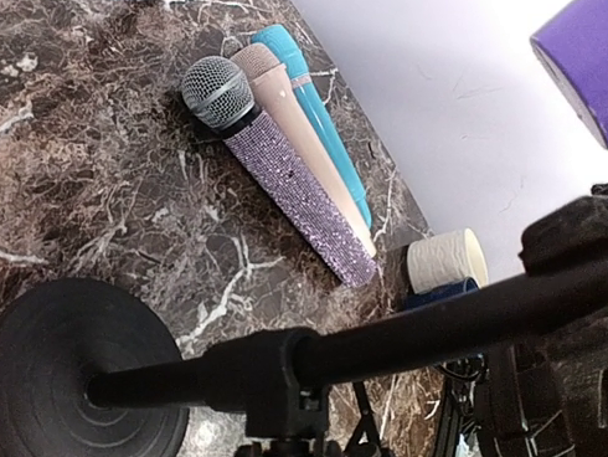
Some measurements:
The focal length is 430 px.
Need the closer of the surface at 149,421 and the surface at 284,24 to the camera. Tell me briefly.
=> The surface at 149,421.
Need the closer of the surface at 6,435 and the surface at 470,216 to the camera. Tell me briefly.
=> The surface at 6,435.
Need the closer of the surface at 261,196 and the surface at 462,1 to the camera. Tell me briefly.
=> The surface at 261,196.
Could you check if the surface at 163,103 is closer to the camera than 60cm?
=> yes
